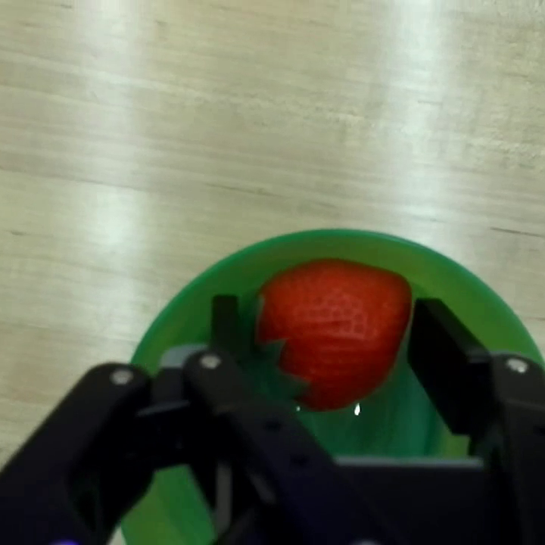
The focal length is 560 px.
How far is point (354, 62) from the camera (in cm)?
19.4
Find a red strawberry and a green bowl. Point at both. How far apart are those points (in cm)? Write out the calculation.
Red strawberry: pixel (336, 311), depth ≈ 15.6 cm
Green bowl: pixel (390, 437), depth ≈ 18.3 cm
Offset in the image plane ≈ 4.9 cm
Depth offset = 18.3 − 15.6 = 2.7 cm
Straight-line distance = √(offset in the image plane² + depth offset²) = √(4.9² + 2.7²) = 5.6 cm
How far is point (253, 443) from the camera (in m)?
0.089
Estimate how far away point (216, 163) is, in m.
0.194
